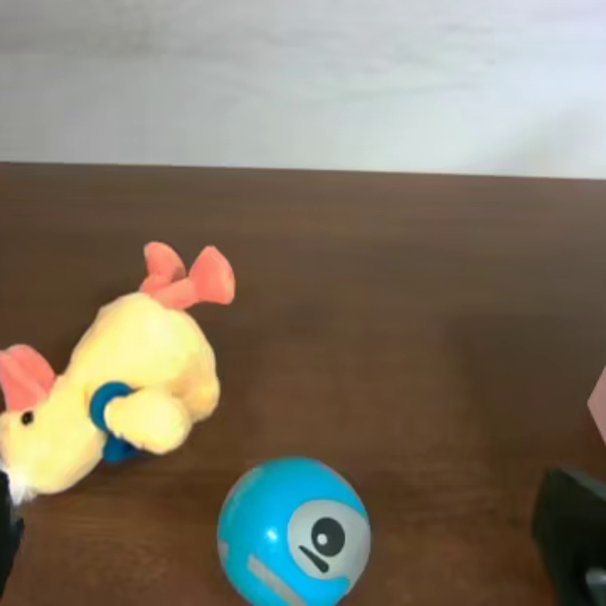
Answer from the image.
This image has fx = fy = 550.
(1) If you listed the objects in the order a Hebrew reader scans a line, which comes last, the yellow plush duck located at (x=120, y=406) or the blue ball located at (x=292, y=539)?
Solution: the yellow plush duck
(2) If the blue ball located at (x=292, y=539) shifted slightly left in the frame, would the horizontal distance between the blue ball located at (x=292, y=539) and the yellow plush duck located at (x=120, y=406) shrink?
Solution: yes
